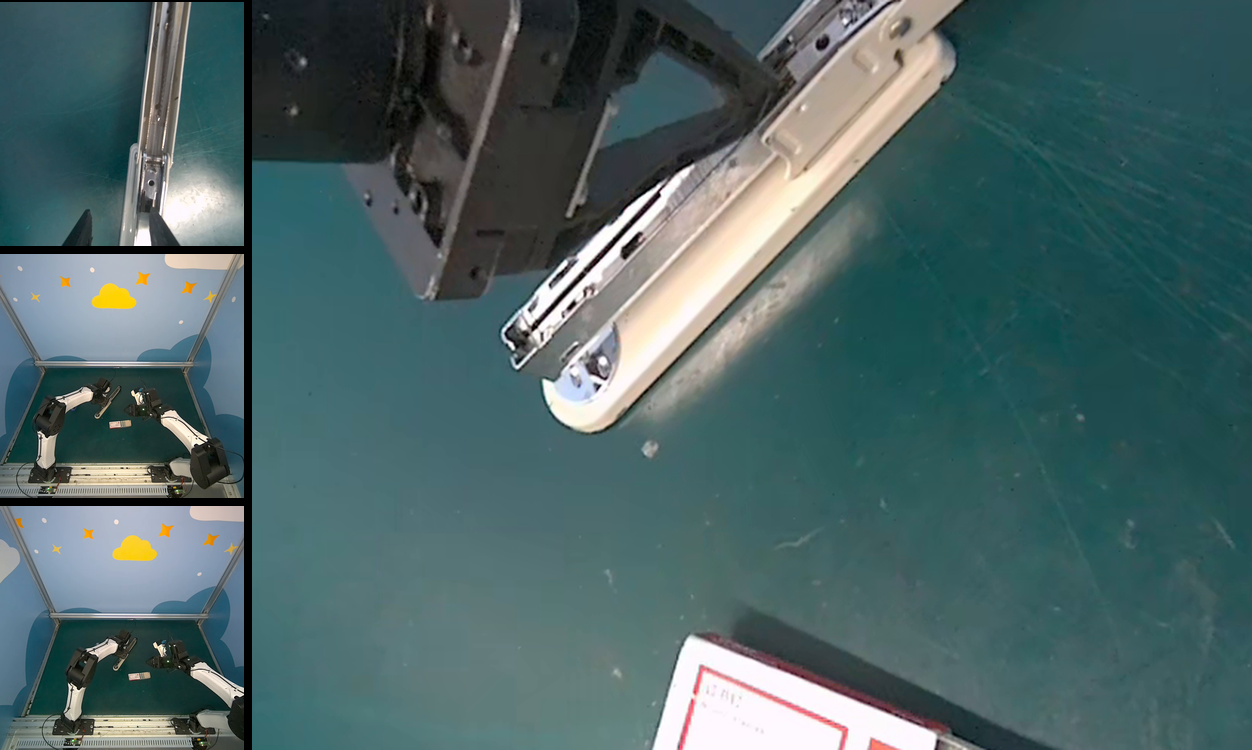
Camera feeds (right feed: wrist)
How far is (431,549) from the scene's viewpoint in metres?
0.344

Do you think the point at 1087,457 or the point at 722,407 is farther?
the point at 722,407

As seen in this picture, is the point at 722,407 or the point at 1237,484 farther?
the point at 722,407

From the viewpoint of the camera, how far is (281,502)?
1.327ft

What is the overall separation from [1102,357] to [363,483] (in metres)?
0.274

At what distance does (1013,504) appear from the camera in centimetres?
23.5

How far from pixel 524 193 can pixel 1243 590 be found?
0.161m

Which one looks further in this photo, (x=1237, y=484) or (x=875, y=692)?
(x=875, y=692)

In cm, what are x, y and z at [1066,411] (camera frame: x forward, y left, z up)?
(23.4, -7.0, -0.9)

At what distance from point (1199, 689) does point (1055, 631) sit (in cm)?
3.0

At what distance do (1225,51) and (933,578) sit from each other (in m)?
0.126

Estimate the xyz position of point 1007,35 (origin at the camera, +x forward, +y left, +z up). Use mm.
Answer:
(263, -62, 79)

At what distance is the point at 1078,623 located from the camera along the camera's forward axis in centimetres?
22.2

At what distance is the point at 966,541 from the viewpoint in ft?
0.784

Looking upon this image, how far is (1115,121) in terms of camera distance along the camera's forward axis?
9.54 inches

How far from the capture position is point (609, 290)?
0.293 metres

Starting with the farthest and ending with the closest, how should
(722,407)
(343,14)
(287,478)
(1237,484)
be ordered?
(287,478), (722,407), (1237,484), (343,14)

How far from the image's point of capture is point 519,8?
16.7cm

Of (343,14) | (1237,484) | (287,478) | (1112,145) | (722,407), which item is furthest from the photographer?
(287,478)

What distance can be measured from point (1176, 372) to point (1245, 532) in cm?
3.5

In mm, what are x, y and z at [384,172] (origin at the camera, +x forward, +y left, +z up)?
(205, 78, 39)

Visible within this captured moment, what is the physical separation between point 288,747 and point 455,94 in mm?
290

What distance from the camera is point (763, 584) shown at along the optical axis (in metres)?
0.267
